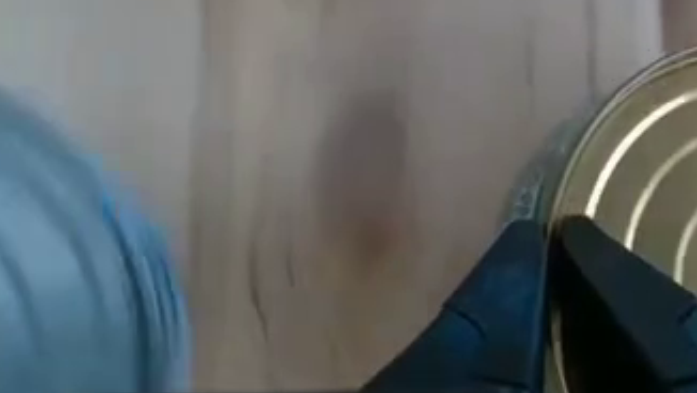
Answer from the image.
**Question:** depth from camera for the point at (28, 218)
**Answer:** 9.5 cm

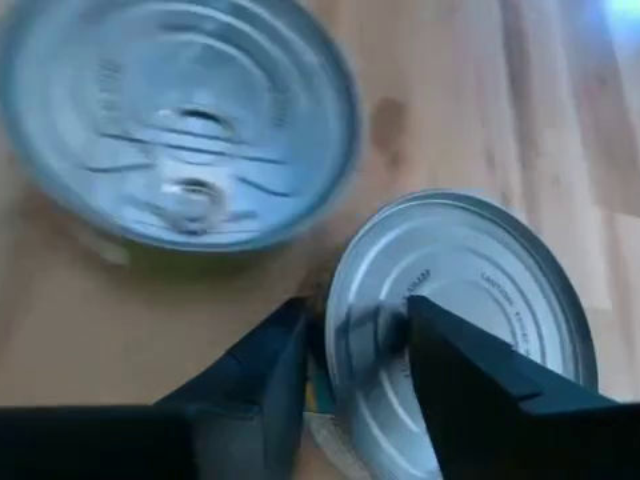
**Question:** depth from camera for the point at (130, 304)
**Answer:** 11.4 cm

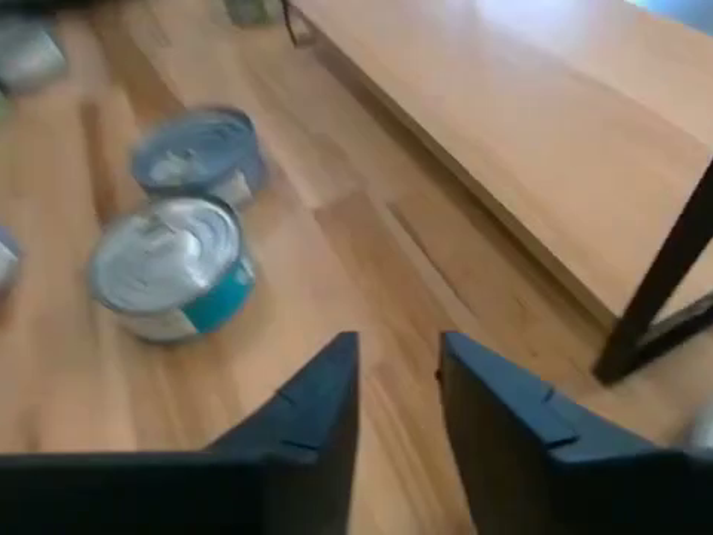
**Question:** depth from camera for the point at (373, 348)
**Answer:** 24.6 cm

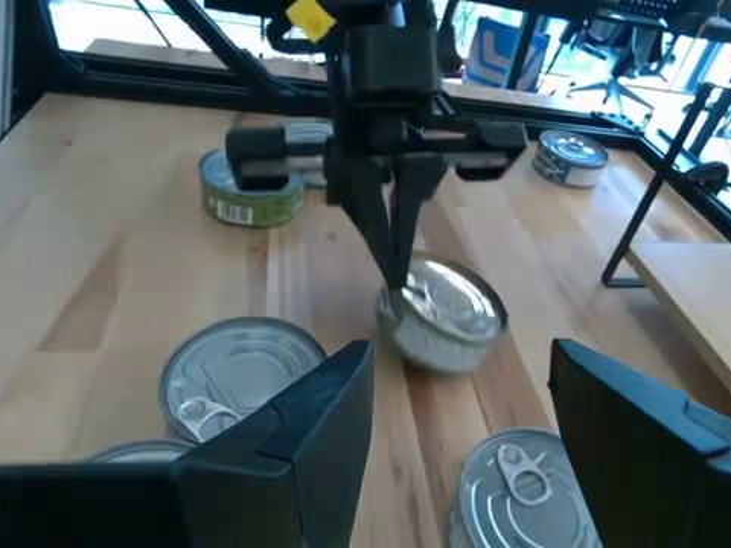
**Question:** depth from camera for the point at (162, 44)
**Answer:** 68.5 cm

